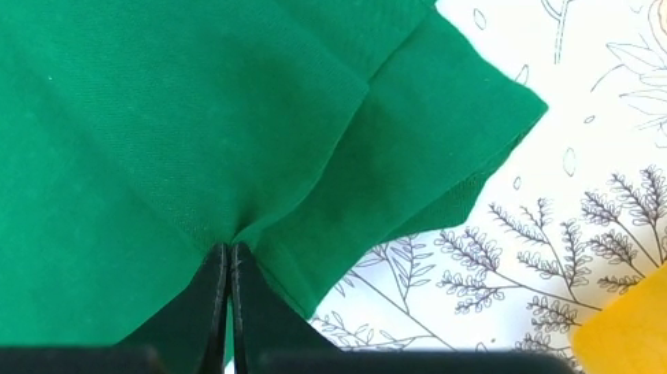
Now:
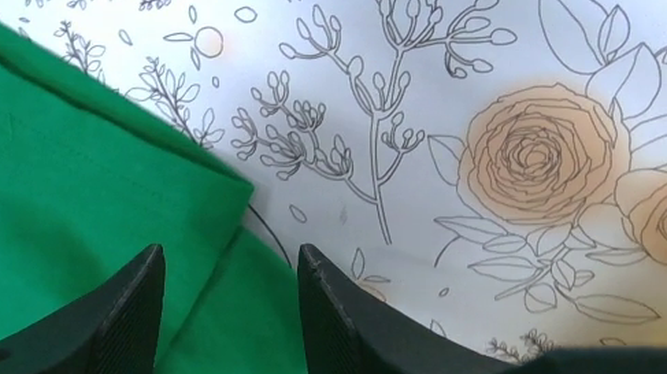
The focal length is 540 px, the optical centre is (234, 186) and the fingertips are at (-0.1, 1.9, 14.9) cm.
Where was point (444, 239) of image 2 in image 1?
[608, 65]
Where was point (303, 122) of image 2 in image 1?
out of view
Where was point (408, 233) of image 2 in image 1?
[577, 54]
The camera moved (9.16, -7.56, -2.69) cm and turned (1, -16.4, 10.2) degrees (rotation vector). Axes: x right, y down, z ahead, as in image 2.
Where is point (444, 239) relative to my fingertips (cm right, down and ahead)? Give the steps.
Match in image 1: (608, 65)
Lens distortion: small
Without the rotation = (608, 65) rotated by (-1, 16.4, -10.2) degrees = (859, -59)
Shift in x = 859 − 444 = 415 px
Pixels from centre = 859 − 234 = 625 px
Depth = (focal length × move right − pixels from centre × move ahead) / shift = (540 × 9.16 − 625 × (-2.69)) / 415 = (4946.4 − (-1681.25)) / 415 = 6627.65 / 415 = 16.0 cm
Right of the camera = (x − centre x) × depth / focal length = (444 − 234) × 16.0 / 540 = 6.2 cm
Down from the camera = (y − centre y) × depth / focal length = (239 − 186) × 16.0 / 540 = 1.6 cm
Offset = (right, down, depth) − fingertips = (6.2, 1.6, 16.0) − (-0.1, 1.9, 14.9) = (6.3, -0.3, 1.1) cm
If I closed now, would that point be between the fingertips? no
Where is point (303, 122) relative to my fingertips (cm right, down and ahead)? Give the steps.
Match in image 1: out of view, so can't triangulate
Depth by eye ≈ 15.9 cm
Right of the camera = (x − centre x) × depth / focal length = (303 − 234) × 15.9 / 540 = 2.0 cm
Down from the camera = (y − centre y) × depth / focal length = (122 − 186) × 15.9 / 540 = -1.9 cm
Offset = (right, down, depth) − fingertips = (2.0, -1.9, 15.9) − (-0.1, 1.9, 14.9) = (2.1, -3.8, 1.0) cm
If I closed now, would that point be between the fingertips? no
